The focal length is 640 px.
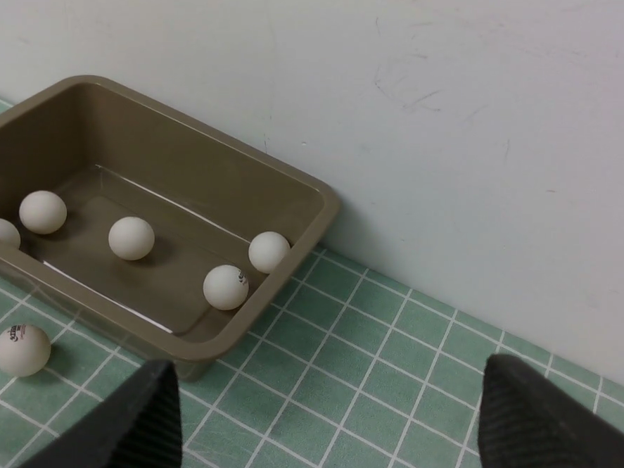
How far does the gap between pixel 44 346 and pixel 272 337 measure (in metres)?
0.18

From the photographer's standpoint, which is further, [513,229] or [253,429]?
[513,229]

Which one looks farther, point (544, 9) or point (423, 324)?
point (423, 324)

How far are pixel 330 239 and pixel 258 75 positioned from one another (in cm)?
18.0

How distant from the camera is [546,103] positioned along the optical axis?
0.47 m

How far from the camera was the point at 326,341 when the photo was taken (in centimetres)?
56.9

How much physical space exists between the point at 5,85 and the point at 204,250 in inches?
12.68

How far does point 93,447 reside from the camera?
84mm

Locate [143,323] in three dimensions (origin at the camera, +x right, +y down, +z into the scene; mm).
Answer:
(-118, 62, 445)

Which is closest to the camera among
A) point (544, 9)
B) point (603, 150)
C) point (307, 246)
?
point (544, 9)

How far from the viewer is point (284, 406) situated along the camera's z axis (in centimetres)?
51.6

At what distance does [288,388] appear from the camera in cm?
52.9

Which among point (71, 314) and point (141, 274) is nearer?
point (71, 314)

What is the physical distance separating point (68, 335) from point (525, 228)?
0.39 meters

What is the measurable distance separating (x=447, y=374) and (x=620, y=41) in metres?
0.30

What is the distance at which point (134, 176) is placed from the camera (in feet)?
2.19

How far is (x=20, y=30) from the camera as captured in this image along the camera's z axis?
26.08 inches

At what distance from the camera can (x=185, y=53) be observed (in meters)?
0.58

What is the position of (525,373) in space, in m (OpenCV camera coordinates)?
(0.035, 0.023, 0.105)

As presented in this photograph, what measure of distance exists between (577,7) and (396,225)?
0.805ft

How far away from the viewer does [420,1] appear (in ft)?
1.51

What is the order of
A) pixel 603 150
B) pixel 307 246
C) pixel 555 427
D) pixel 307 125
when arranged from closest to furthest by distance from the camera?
1. pixel 555 427
2. pixel 603 150
3. pixel 307 246
4. pixel 307 125

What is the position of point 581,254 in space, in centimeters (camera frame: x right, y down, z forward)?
(22.3, 1.7, 53.1)
